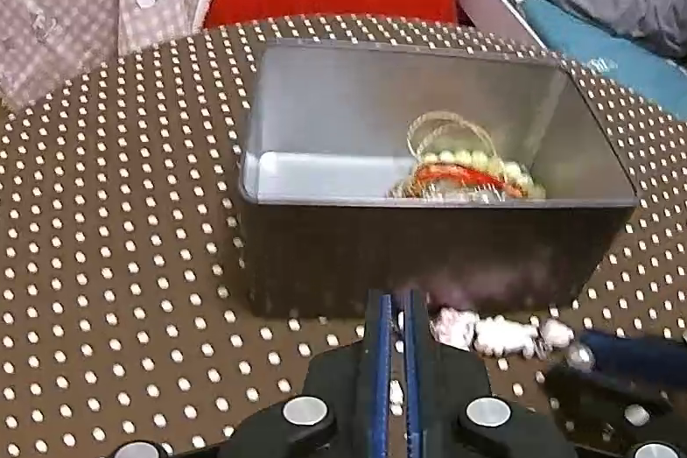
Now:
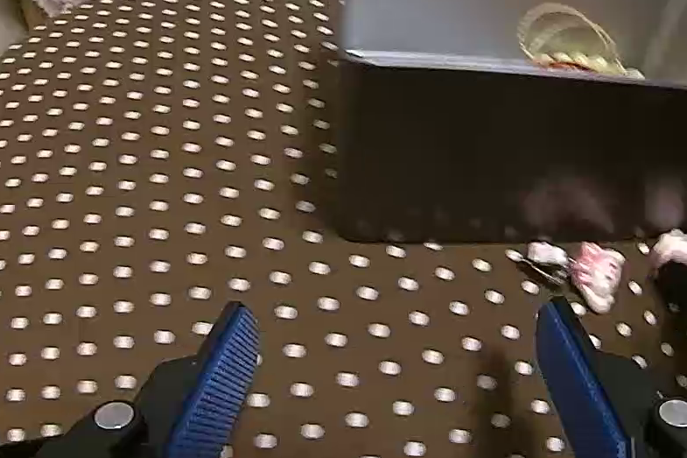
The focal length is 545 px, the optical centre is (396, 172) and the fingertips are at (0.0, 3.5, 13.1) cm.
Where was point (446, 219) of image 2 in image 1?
[334, 302]
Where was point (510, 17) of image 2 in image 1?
[399, 125]
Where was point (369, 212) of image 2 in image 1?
[274, 297]
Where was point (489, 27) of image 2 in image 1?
[381, 134]
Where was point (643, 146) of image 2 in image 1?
[504, 249]
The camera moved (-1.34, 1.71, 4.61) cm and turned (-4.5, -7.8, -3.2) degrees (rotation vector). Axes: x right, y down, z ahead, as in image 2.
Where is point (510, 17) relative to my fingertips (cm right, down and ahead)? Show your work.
Same point in image 1: (399, 125)
Lens distortion: too large to triangulate
Estimated depth: about 20.3 cm
Right of the camera: about 4.4 cm
Down from the camera: about -6.1 cm
From the fingertips = (right, down, depth) - fingertips = (4.4, -6.1, 20.3) - (0.0, 3.5, 13.1) = (4.4, -9.6, 7.2) cm
Would the fingertips close on that exact spot? no
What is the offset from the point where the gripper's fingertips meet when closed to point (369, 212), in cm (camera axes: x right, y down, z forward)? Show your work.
Same point in image 1: (274, 297)
Lens distortion: too large to triangulate
Estimated depth: about 15.2 cm
Right of the camera = (x - centre x) * depth / focal length = (369 - 396) * 15.2 / 545 = -0.8 cm
Down from the camera = (y - centre y) * depth / focal length = (212 - 172) * 15.2 / 545 = 1.1 cm
From the fingertips = (right, down, depth) - fingertips = (-0.8, 1.1, 15.2) - (0.0, 3.5, 13.1) = (-0.8, -2.4, 2.1) cm
Would the fingertips close on that exact spot? no
